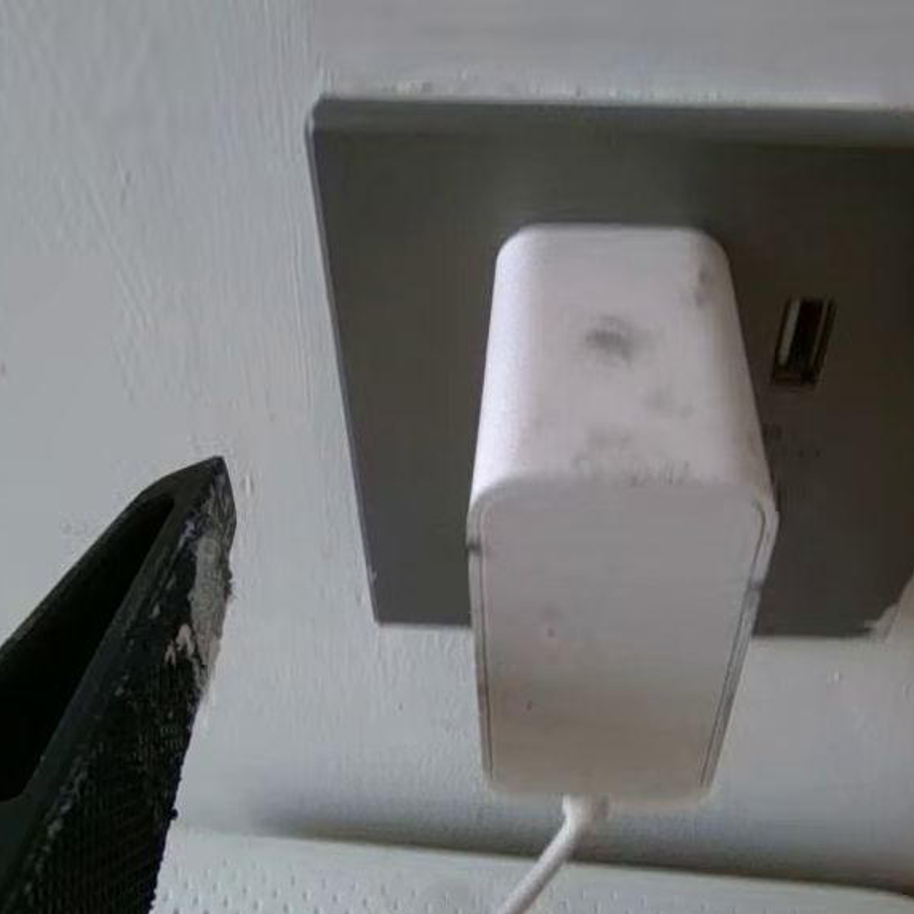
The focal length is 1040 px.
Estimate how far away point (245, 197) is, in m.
0.134
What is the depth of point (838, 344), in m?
0.137
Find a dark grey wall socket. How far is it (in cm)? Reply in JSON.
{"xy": [878, 214], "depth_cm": 12.4}
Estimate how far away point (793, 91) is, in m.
0.122
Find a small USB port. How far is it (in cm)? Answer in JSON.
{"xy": [807, 313], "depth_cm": 13.4}
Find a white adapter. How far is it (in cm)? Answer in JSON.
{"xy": [622, 497], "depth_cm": 9.9}
